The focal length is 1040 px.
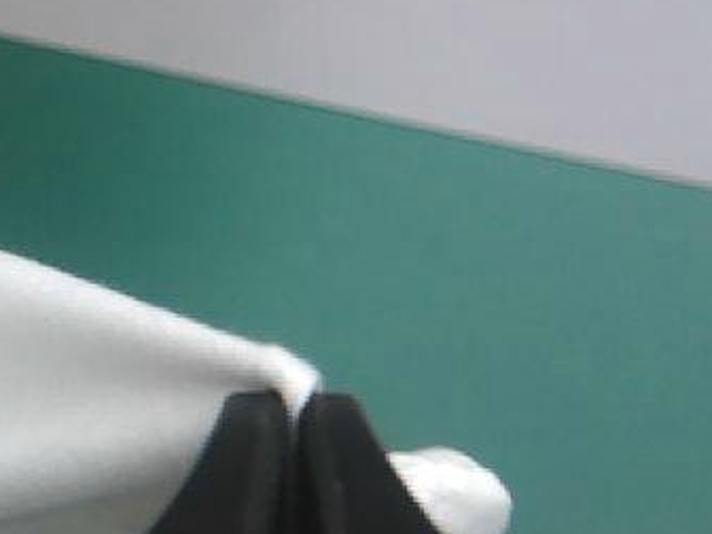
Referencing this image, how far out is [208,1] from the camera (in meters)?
0.658

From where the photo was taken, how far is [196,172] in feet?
1.863

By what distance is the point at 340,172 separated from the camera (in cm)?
57.9

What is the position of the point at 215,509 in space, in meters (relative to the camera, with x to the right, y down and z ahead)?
(-0.012, 0.021, 0.092)

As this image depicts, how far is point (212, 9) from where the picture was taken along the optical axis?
0.655 meters

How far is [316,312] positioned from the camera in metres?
0.531

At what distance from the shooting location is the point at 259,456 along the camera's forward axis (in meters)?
0.101

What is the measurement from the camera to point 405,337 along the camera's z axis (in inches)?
20.87

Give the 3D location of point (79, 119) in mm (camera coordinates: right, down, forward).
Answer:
(-156, -83, 578)

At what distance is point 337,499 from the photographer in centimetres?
9.5

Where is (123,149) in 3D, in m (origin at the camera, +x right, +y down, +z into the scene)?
(-0.128, -0.065, 0.570)

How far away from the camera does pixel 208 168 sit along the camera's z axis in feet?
1.868
